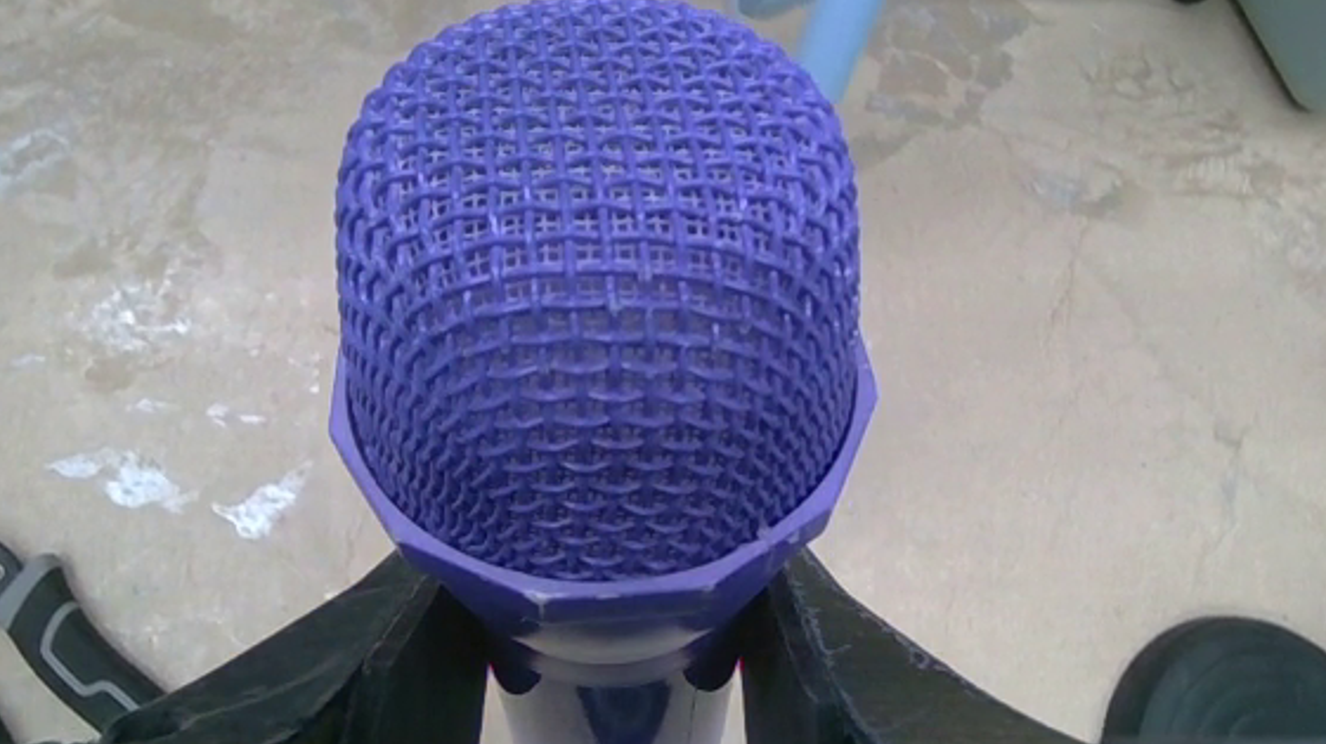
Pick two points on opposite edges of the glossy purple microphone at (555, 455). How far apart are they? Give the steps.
Real size: about 4.5 cm
Opposite edges: (343, 455), (852, 455)
Size in the image = 852 - 343 = 509 px
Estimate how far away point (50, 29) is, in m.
0.333
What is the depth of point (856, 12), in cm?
20.2
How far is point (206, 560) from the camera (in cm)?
30.4
